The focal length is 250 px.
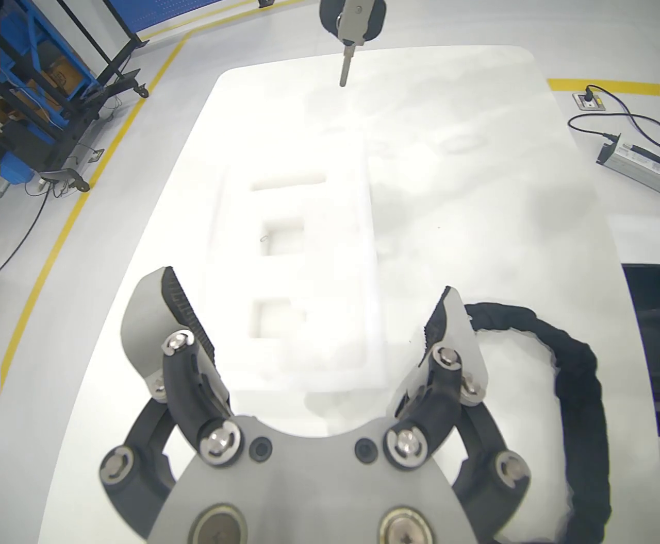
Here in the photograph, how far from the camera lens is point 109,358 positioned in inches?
11.43

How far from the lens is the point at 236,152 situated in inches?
15.74

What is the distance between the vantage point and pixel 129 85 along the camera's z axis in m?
1.82

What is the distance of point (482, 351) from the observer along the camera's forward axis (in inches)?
8.85

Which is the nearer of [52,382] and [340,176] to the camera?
[340,176]

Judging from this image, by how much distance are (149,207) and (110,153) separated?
32.40 inches

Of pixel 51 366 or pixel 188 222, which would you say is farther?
pixel 51 366

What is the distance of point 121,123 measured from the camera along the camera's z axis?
183.1 centimetres

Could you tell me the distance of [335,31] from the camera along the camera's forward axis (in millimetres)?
217

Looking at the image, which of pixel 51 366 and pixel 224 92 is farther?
pixel 51 366

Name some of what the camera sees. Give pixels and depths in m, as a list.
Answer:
- key (345, 64): 0.236 m

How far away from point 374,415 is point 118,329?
31.9 centimetres

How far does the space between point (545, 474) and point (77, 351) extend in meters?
1.58

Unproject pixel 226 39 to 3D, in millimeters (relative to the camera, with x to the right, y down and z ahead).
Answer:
(-781, -2070, 2031)

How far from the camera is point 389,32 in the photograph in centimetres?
151.8

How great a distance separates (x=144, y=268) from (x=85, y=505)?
27.7cm

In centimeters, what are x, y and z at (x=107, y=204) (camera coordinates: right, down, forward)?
(-127.0, -44.1, 144.8)

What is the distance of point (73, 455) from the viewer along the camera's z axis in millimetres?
250
